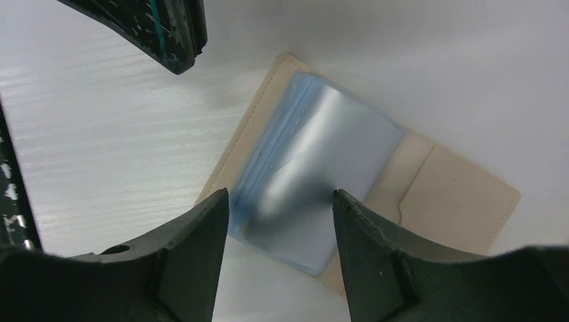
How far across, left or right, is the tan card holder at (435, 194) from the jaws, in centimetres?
My estimate is 9.3 centimetres to the right.
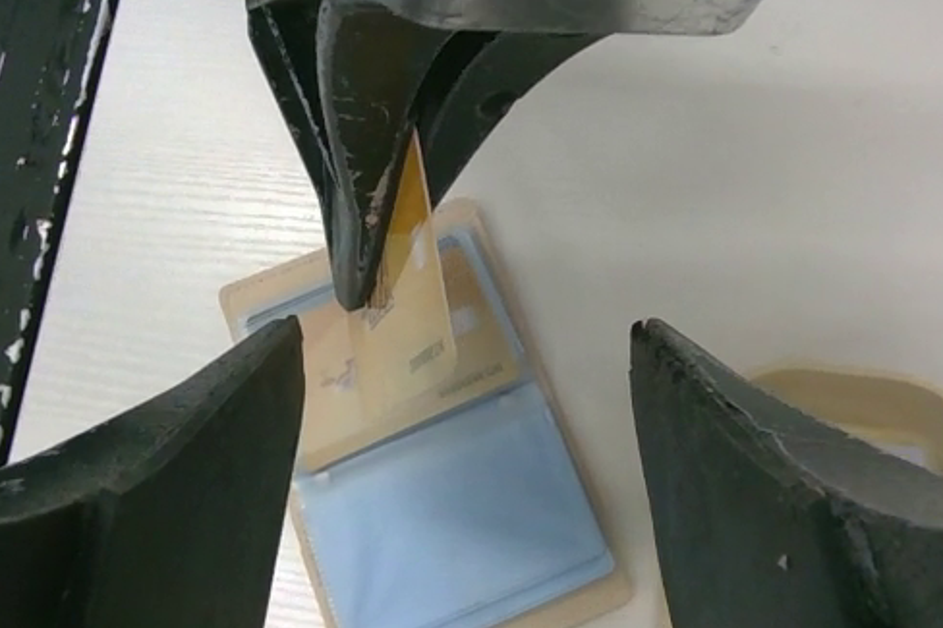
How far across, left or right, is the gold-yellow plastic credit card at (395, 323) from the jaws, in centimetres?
My estimate is 1.9 centimetres to the left.
